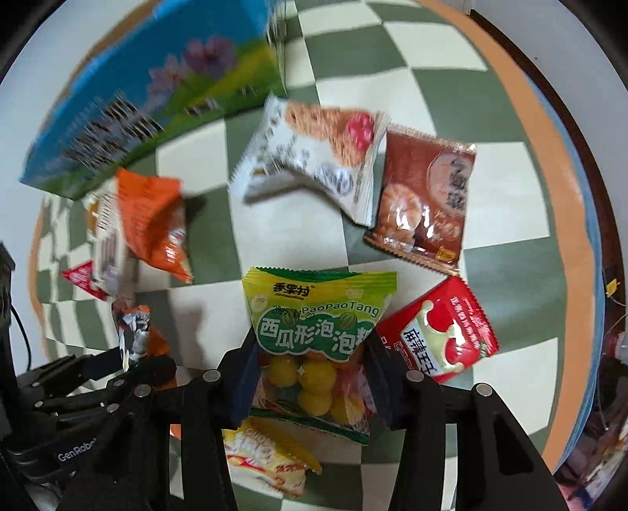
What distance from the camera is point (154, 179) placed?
0.529ft

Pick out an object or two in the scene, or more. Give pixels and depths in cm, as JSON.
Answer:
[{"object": "white oat-cookie packet", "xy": [314, 157], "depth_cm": 14.5}, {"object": "yellow-green candy bag", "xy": [318, 326], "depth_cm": 8.9}, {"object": "carton", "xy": [157, 102], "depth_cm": 13.5}, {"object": "panda packet", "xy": [133, 334], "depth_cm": 13.0}]

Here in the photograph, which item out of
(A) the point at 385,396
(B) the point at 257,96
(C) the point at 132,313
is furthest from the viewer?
(B) the point at 257,96

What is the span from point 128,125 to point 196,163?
0.09m

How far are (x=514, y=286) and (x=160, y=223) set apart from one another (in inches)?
10.62

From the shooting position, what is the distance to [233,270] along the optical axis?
0.17 meters

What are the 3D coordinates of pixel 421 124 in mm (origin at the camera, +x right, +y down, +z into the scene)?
(82, -104, 145)

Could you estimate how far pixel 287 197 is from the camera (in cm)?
16.5

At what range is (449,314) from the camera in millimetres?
133

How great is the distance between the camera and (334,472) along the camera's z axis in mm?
149

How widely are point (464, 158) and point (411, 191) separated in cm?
5.4

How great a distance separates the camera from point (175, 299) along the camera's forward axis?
187mm

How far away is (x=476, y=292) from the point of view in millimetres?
131

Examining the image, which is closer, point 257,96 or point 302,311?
point 302,311

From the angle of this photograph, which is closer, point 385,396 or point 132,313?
point 385,396

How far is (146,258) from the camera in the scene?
173mm

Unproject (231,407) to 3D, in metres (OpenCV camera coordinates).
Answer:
(-0.024, 0.044, 0.063)

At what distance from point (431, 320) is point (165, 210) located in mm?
208
